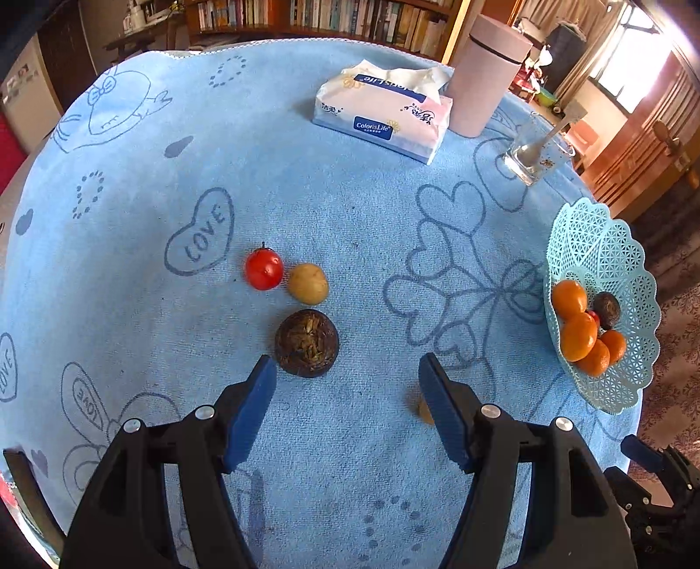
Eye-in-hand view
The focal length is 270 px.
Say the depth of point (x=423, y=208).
about 0.21 meters

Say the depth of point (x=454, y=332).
about 0.18 meters

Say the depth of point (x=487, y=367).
about 0.18 meters

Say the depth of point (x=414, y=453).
about 0.15 meters

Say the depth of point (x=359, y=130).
about 0.22 meters

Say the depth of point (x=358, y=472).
about 0.15 meters

